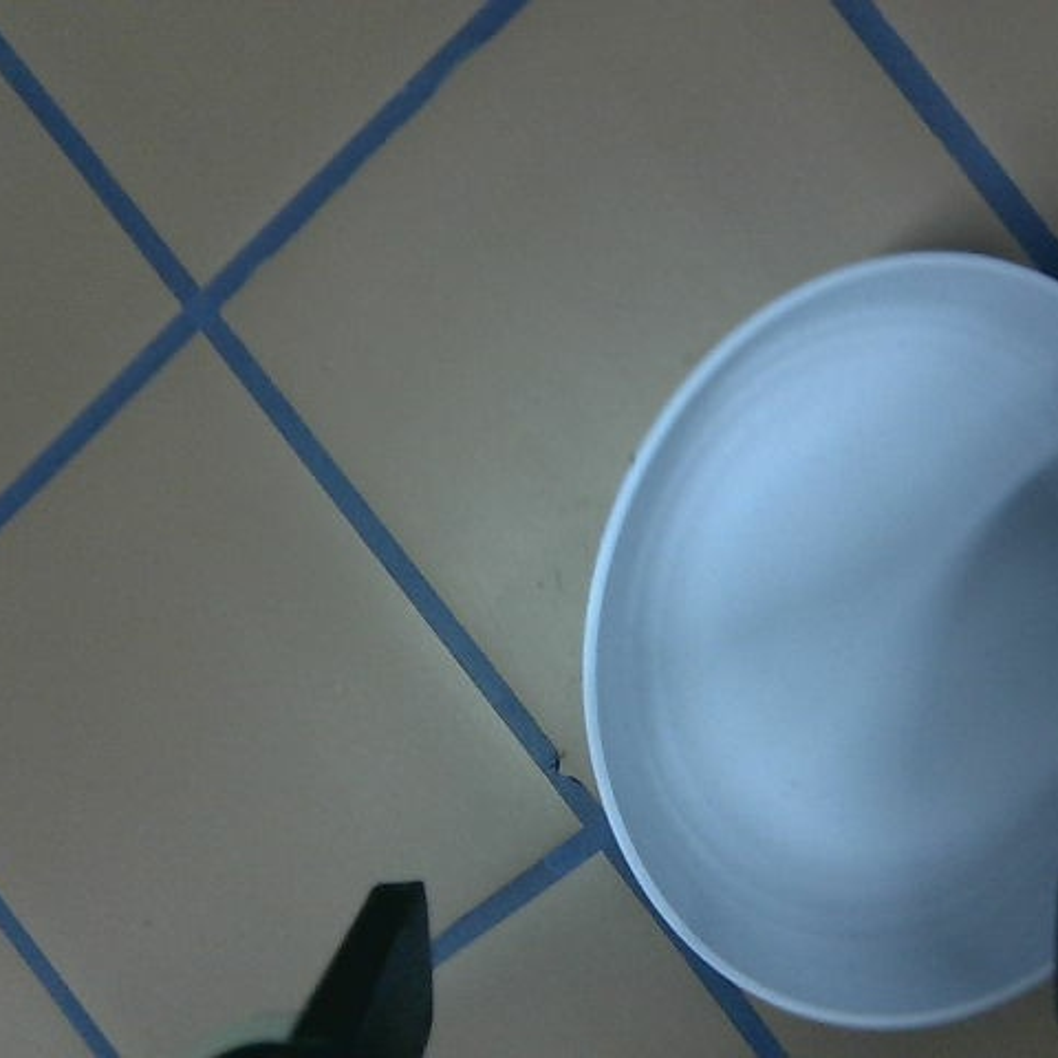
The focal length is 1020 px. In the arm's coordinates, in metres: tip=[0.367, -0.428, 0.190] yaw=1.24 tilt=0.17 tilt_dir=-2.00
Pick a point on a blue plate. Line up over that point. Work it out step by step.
Blue plate: pixel (913, 640)
Spot straight below the gripper: (787, 665)
Gap right in the picture ≈ 0.039 m
Gap up in the picture ≈ 0.007 m
Picture right, in the arm's axes = (cos(yaw), sin(yaw)) = (cos(1.24), sin(1.24)) = (0.325, 0.946)
Picture up, in the arm's axes = (-sin(yaw), cos(yaw)) = (-0.946, 0.325)
Move = gap right × picture right + gap up × picture up = 0.039 × (0.325, 0.946) + 0.007 × (-0.946, 0.325) = (0.006, 0.039) m
Target = tip + move = (0.367, -0.428) + (0.006, 0.039) = (0.373, -0.389) m
Distance to move = √(0.006² + 0.039²) = 0.039 m
Lined up before the move (within 0.02 m)? 0.039 ≥ 0.02, so no
